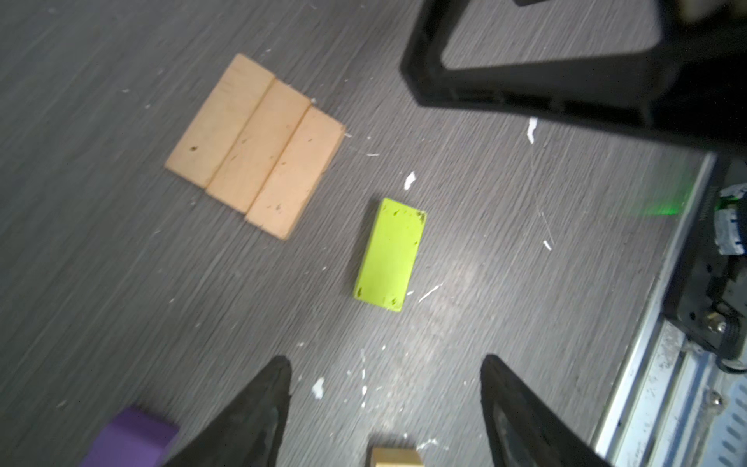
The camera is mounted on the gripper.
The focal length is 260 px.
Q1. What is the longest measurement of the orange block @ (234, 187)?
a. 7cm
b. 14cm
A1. a. 7cm

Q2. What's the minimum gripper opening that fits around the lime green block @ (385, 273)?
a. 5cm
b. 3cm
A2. b. 3cm

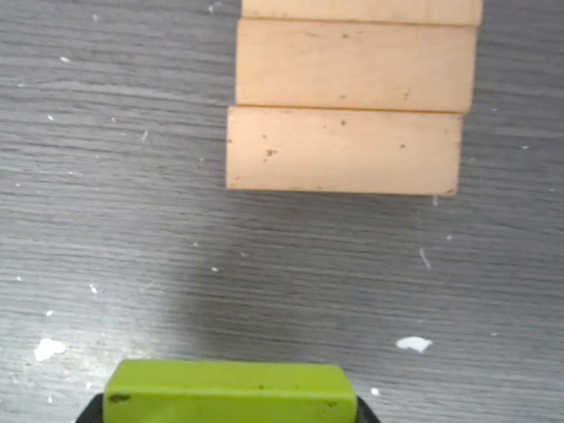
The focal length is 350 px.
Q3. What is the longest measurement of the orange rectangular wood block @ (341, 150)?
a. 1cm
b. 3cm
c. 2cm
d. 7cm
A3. d. 7cm

